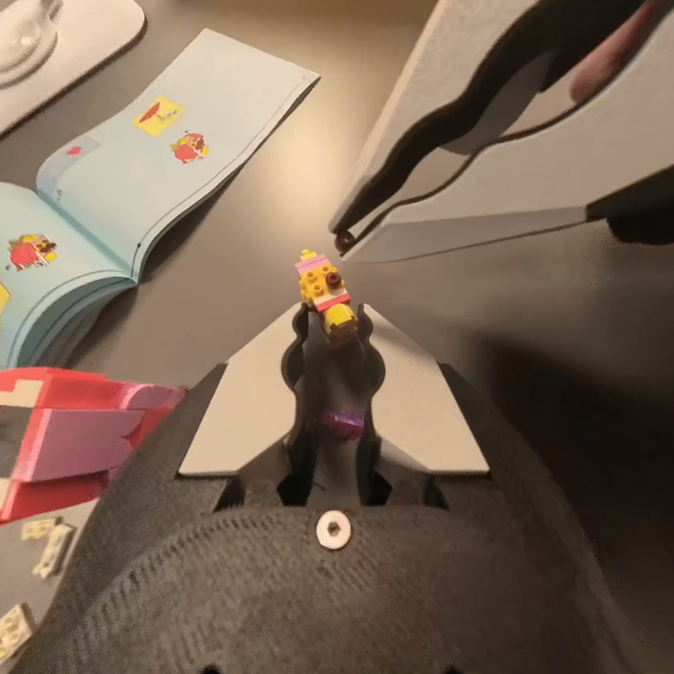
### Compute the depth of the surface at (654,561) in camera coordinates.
About 110 mm.

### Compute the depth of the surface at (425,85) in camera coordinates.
About 69 mm.

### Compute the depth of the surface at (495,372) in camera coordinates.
About 137 mm.

